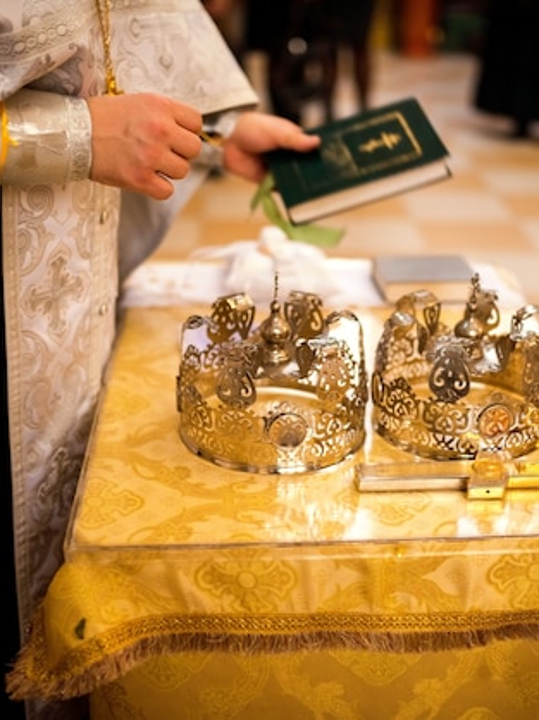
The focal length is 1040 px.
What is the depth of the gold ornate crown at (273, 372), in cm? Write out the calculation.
Edges: (175, 383), (368, 383)
Physical size: about 22.2 cm
Size in pixels = 368 - 175 = 193 px
Distance = focal length * physical size / size in pixels = 1040 * 22.2 / 193 = 119.6 cm
